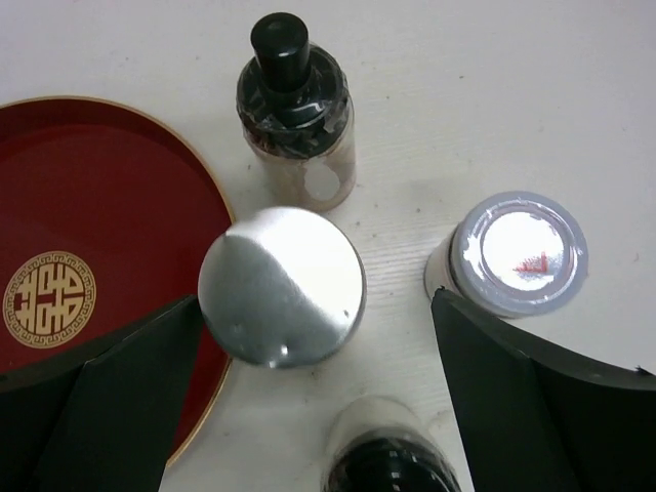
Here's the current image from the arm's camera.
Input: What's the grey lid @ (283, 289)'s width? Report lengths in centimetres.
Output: 5.6 cm
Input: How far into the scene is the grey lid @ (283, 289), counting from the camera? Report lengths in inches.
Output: 5.4 in
